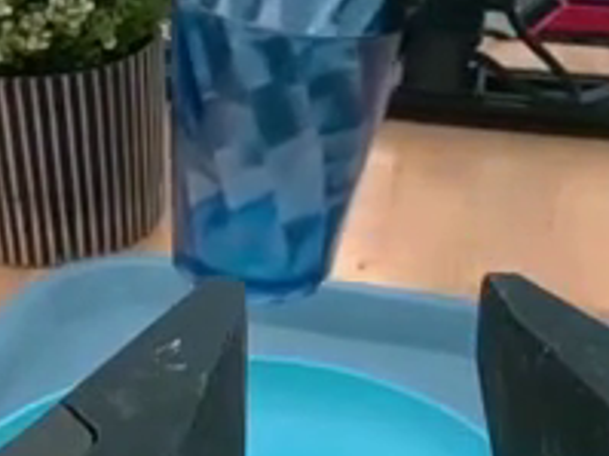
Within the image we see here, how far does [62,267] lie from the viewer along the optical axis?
1.721 ft

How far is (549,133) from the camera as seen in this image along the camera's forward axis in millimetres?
722

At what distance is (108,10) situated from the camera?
0.491 metres

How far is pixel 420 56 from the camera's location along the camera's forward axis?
0.724 m

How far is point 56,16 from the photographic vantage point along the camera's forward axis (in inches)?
18.81

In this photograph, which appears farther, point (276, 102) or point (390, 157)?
point (390, 157)

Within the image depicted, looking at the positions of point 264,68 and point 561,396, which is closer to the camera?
point 561,396

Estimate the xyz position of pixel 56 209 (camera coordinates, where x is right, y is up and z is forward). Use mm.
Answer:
(-136, 11, 541)

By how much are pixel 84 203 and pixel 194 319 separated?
1.528 ft

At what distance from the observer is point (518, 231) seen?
0.609 metres

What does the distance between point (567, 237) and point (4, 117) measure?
1.094ft

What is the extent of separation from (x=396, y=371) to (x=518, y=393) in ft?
1.304

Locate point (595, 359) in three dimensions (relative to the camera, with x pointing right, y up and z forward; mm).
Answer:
(24, -11, 83)

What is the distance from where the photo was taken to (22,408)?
0.457m

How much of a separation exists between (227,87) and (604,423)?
0.279 metres

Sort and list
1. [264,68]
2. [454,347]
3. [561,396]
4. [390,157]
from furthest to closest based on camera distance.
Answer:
[390,157] > [454,347] > [264,68] > [561,396]

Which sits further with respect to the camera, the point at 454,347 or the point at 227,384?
the point at 454,347

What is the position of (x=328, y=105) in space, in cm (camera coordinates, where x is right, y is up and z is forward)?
(0.8, 4.3, 34.7)

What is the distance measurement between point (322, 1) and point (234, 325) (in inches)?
11.76

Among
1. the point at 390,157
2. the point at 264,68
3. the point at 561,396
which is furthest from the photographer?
the point at 390,157

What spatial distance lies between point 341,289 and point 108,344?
0.120 meters

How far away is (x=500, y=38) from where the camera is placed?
2.686 ft

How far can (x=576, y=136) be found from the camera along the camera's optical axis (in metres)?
0.719
